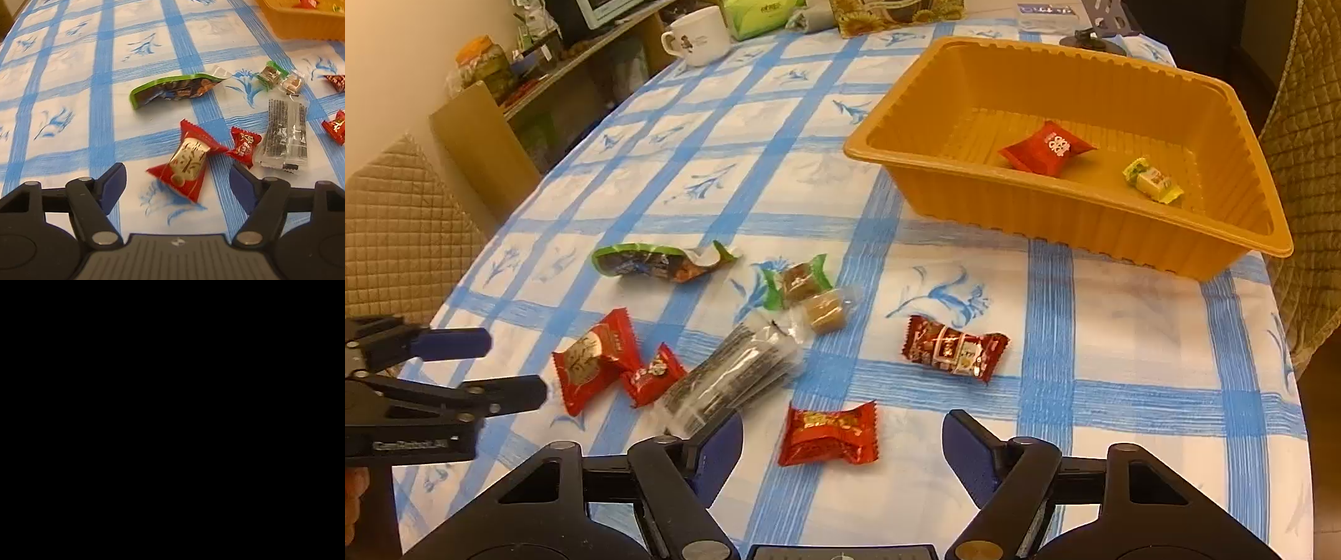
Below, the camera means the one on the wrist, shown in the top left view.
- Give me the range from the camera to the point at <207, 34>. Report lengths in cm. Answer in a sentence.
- From where the picture was taken, the point at <207, 34> is about 34.0 cm away.
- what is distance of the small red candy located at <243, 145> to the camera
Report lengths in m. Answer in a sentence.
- The z-distance from the camera to the small red candy located at <243, 145> is 0.216 m.
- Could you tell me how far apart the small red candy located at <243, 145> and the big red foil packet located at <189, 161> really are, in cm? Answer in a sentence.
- The estimated distance from the big red foil packet located at <189, 161> to the small red candy located at <243, 145> is 5.2 cm.
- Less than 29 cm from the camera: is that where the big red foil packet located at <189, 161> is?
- Yes
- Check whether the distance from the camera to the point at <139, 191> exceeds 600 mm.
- No
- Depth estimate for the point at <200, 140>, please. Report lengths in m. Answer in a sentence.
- Along the camera's viewing axis, the point at <200, 140> is 0.217 m out.
